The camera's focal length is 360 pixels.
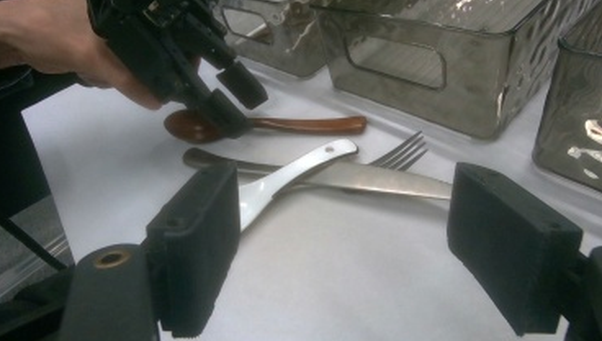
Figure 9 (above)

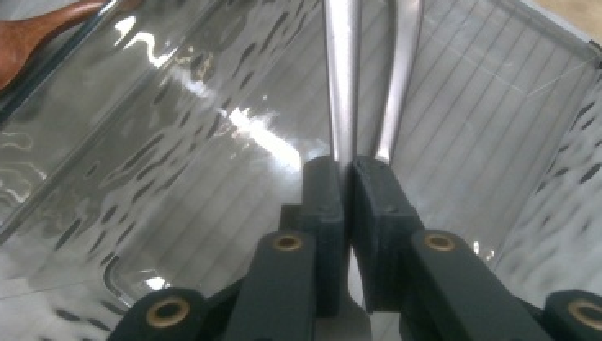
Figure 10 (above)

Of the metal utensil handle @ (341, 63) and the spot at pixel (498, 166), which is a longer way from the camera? the spot at pixel (498, 166)
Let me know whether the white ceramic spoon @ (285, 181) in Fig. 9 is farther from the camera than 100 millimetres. yep
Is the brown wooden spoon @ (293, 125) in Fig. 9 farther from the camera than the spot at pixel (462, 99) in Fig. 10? yep
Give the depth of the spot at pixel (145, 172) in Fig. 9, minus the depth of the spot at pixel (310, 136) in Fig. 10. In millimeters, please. 129 millimetres
